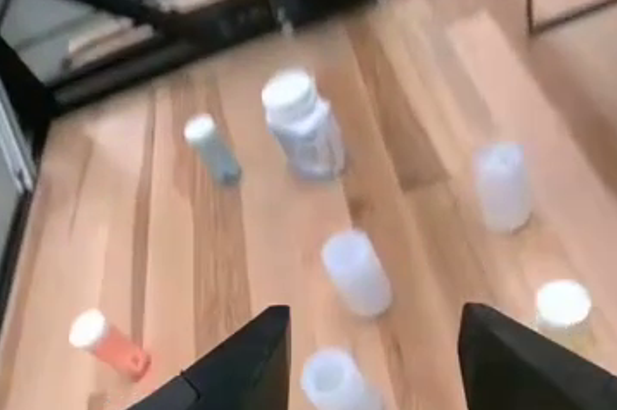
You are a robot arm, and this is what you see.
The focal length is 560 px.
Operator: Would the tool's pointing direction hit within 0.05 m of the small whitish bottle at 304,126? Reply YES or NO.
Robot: YES
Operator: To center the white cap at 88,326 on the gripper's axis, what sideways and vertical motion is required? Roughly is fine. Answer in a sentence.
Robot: Move 0.17 m left and 0.13 m down.
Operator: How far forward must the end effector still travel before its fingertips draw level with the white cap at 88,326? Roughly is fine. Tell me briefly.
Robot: Approx. 0.23 m.
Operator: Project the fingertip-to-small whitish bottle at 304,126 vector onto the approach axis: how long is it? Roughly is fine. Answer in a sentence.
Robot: That'd be 0.33 m.
